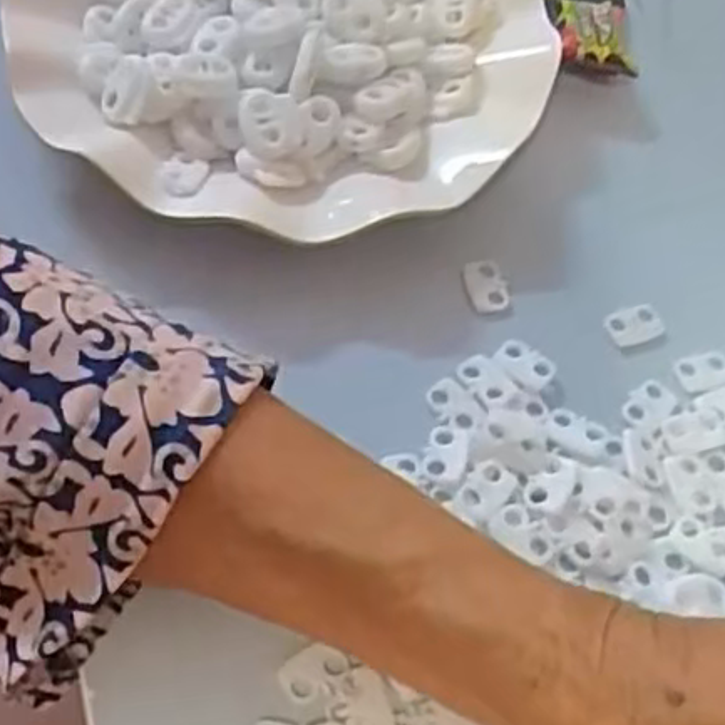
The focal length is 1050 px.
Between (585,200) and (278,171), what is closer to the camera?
(278,171)

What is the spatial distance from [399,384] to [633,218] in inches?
4.35

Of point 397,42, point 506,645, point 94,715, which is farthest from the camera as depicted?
point 397,42

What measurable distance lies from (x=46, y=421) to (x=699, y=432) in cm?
19.3

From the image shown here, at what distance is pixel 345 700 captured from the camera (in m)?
0.269

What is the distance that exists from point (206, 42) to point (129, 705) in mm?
205

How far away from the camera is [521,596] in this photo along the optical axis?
0.231 meters

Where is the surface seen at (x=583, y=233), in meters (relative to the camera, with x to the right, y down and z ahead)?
(0.074, -0.044, 0.359)

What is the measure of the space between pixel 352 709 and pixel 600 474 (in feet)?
0.328

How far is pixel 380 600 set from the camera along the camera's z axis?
0.758 feet

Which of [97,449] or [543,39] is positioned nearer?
[97,449]

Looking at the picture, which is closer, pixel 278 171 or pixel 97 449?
pixel 97 449

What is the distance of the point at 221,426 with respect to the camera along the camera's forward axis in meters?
0.243

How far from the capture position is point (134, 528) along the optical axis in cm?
24.1

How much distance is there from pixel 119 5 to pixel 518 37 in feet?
0.455

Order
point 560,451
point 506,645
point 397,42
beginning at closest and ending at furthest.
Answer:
point 506,645 < point 560,451 < point 397,42

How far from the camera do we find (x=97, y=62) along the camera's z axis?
1.089 feet

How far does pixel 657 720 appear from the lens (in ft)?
0.693

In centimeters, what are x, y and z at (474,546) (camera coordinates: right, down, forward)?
(2.5, 4.1, 24.0)

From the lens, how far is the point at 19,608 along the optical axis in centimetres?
25.4

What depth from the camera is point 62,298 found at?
0.249 metres

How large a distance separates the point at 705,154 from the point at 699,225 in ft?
0.102

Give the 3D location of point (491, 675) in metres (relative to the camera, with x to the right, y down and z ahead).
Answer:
(0.026, 0.065, 0.223)
